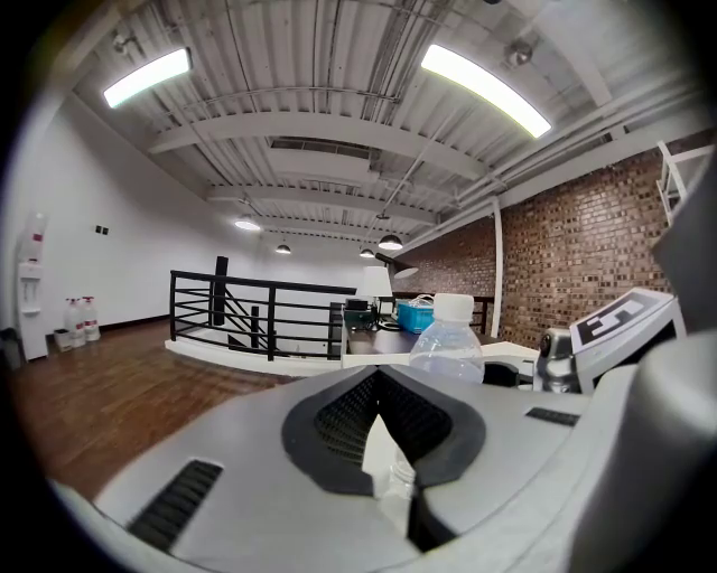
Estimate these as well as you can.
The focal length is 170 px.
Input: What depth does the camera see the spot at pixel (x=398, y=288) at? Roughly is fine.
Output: 5.5 m
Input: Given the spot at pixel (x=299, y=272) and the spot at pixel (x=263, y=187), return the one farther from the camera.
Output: The spot at pixel (x=299, y=272)
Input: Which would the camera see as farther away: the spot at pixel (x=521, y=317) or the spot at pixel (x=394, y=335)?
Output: The spot at pixel (x=521, y=317)
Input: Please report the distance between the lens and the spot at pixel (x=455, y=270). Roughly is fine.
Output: 3.1 m
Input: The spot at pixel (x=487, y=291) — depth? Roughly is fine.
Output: 2.3 m
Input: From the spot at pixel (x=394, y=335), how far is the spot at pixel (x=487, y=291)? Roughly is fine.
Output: 2.2 m
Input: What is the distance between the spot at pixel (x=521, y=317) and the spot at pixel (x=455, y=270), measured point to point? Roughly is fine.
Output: 1.6 m
